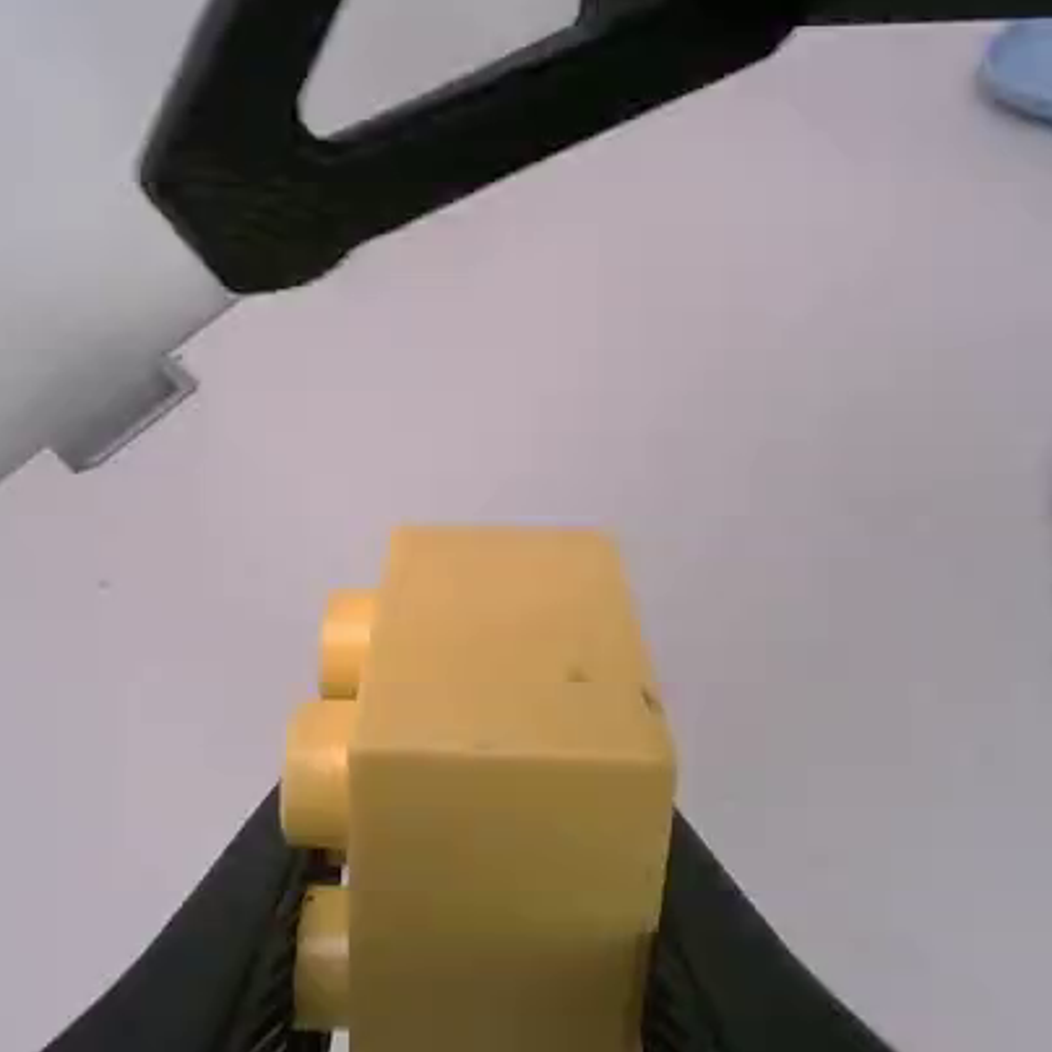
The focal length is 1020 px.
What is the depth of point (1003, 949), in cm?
25.5
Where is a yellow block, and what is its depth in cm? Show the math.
Pixel: (511, 759)
Edges: (350, 792), (673, 792)
Size in the image = 673 − 350 = 323 px
True size ≈ 2.0 cm
Depth = focal length × true size ÷ size in the image = 1020 × 2.0 ÷ 323 = 6.3 cm
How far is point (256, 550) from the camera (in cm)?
38.7
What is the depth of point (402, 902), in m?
0.066
